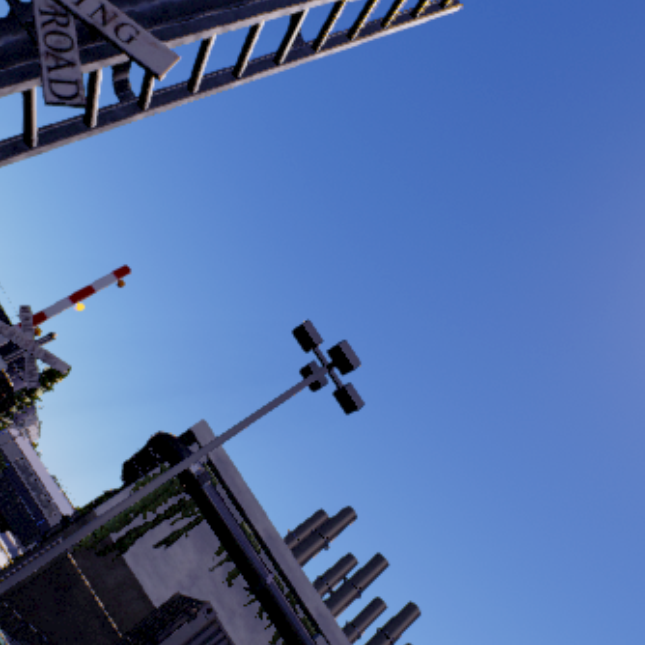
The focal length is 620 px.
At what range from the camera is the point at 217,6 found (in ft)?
16.5

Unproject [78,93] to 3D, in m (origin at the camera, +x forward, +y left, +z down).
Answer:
(3.82, 1.51, -1.40)

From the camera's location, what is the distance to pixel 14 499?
69.8 meters

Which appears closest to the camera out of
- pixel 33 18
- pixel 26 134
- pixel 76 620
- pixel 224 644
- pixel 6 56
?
pixel 33 18

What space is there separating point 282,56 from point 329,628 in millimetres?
25862

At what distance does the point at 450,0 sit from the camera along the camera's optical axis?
693cm

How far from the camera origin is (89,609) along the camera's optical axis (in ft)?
77.9

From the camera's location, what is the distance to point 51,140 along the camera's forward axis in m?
4.65

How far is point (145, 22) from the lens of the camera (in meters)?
4.42

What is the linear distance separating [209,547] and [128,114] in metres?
24.4

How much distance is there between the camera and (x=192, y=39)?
4542 millimetres

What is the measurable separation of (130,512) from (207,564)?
4091 mm

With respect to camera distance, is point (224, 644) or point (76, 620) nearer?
point (224, 644)

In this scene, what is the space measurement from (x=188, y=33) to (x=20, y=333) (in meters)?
11.1

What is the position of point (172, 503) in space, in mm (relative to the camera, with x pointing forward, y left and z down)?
(26272, 6532, 7828)

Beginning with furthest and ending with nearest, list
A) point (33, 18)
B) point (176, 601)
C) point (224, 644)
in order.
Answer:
1. point (176, 601)
2. point (224, 644)
3. point (33, 18)

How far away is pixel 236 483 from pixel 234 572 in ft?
12.5

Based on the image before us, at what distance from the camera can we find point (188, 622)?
8918 mm

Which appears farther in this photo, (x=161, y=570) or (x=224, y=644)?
(x=161, y=570)

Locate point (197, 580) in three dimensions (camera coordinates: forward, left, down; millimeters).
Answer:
(25688, 5345, 10953)

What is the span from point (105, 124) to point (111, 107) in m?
0.18

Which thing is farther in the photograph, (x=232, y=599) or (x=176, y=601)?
(x=232, y=599)

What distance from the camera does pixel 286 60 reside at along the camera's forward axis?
230 inches
